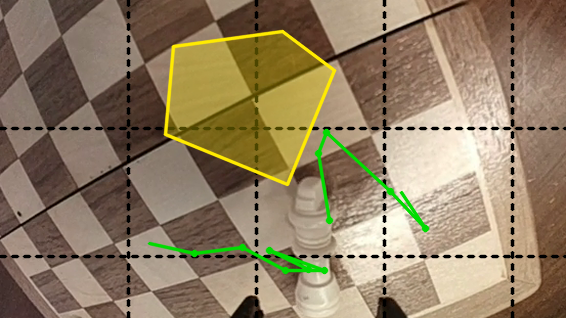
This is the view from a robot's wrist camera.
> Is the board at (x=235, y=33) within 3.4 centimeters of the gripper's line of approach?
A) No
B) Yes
A
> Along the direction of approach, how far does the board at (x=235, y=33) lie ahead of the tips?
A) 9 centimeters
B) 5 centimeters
B
